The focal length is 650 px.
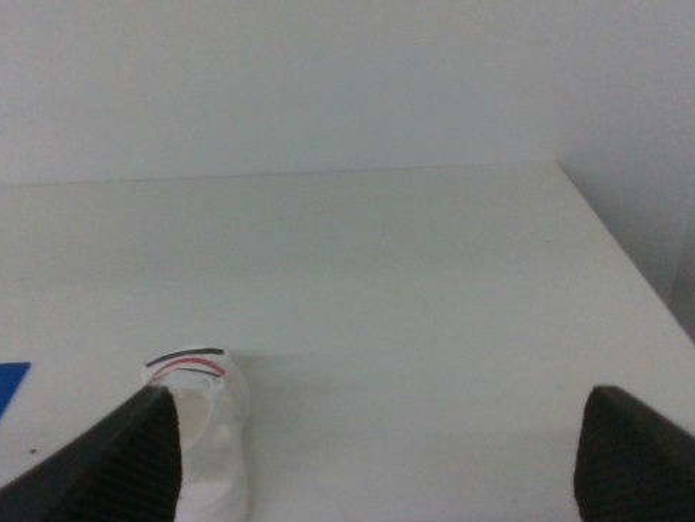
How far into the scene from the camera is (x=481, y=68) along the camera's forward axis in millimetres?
598

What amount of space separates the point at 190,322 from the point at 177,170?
0.251m

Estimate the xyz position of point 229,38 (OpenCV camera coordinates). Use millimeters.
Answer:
(-103, -195, 574)

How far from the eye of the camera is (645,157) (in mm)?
650

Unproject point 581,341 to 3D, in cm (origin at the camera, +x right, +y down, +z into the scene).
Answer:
(14.2, 4.9, 40.0)

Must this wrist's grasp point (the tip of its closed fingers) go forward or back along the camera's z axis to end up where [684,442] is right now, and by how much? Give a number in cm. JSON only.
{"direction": "back", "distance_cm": 2.4}

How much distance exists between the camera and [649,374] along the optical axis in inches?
14.65

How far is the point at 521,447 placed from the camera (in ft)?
1.069

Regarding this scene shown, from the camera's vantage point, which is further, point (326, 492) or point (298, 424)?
point (298, 424)

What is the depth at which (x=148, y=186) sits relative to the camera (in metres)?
0.632

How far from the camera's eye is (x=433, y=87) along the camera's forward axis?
60.5 centimetres

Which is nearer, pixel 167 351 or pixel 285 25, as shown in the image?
pixel 167 351

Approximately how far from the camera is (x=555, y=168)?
63.9 centimetres

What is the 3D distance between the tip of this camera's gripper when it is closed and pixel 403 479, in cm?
20.4

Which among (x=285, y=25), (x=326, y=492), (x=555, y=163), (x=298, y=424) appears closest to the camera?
(x=326, y=492)

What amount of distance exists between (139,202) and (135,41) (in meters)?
0.141

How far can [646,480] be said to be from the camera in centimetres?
9.6

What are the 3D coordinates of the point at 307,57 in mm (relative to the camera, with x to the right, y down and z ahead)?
(-36, -181, 585)

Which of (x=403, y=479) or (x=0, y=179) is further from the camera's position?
(x=0, y=179)

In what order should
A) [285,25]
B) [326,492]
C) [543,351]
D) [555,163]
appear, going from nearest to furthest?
[326,492], [543,351], [285,25], [555,163]

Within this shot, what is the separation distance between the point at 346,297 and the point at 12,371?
213 mm

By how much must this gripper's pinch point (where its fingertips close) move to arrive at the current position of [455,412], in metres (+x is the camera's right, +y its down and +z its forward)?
(0.052, 0.048, 0.230)

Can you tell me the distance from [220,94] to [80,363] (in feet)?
0.979

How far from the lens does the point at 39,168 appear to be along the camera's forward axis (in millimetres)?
629

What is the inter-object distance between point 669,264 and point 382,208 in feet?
1.152

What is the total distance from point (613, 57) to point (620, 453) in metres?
0.574

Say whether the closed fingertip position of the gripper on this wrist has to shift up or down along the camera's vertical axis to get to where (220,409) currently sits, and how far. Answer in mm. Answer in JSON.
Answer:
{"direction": "down", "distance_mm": 34}
